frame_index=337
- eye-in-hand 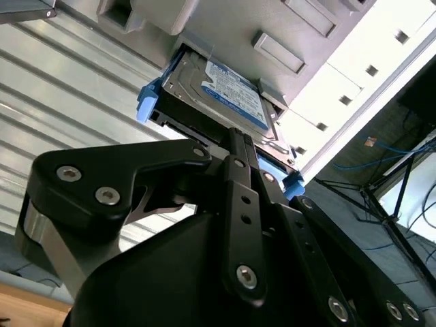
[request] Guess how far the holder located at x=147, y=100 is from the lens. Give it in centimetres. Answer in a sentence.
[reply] Seen from the camera, the holder located at x=147, y=100 lies at a depth of 14.4 cm.
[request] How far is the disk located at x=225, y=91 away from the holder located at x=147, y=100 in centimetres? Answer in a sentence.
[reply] Between the disk located at x=225, y=91 and the holder located at x=147, y=100, the distance is 7.9 cm.
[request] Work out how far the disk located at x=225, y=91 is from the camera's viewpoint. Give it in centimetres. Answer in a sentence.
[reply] The z-distance from the camera to the disk located at x=225, y=91 is 20.7 cm.
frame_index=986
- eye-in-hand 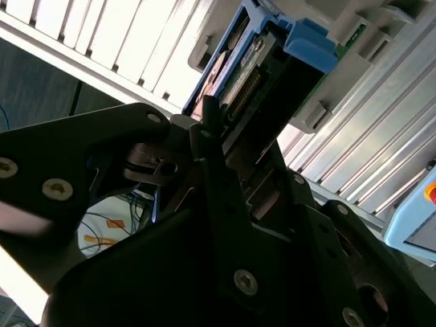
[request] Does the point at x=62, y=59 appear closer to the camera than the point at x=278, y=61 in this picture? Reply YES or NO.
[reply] NO
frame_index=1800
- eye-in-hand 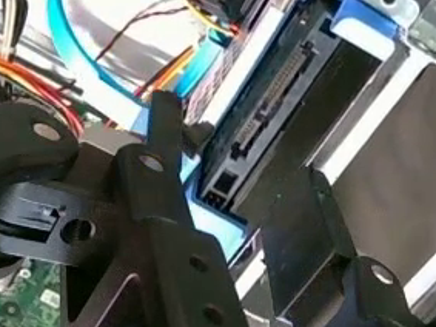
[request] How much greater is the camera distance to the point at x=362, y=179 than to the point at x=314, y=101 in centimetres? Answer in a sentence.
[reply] The point at x=362, y=179 is more remote from the camera than the point at x=314, y=101 by 13.6 cm.
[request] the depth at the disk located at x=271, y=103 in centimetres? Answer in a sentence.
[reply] Looking through the camera, the disk located at x=271, y=103 is about 17.9 cm away.
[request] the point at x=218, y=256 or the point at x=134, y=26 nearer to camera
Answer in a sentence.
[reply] Between the point at x=218, y=256 and the point at x=134, y=26, the one more in the foreground is the point at x=218, y=256.
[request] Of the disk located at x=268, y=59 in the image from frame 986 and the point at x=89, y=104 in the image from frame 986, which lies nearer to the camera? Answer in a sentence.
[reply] Looking at the disk located at x=268, y=59 in the image from frame 986 and the point at x=89, y=104 in the image from frame 986, what sits nearer the lens is the disk located at x=268, y=59 in the image from frame 986.
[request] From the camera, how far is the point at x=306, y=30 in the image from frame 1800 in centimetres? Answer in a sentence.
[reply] The distance from the camera to the point at x=306, y=30 in the image from frame 1800 is 17.1 cm.
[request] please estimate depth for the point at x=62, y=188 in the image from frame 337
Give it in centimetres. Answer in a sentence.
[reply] The picture puts the point at x=62, y=188 in the image from frame 337 at a depth of 6.9 cm.
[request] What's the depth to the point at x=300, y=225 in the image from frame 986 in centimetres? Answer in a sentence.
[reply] The distance from the camera to the point at x=300, y=225 in the image from frame 986 is 9.9 cm.
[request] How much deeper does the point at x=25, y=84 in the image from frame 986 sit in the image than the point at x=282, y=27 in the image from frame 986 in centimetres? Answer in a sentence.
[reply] The point at x=25, y=84 in the image from frame 986 is farther from the camera than the point at x=282, y=27 in the image from frame 986 by 119.2 cm.
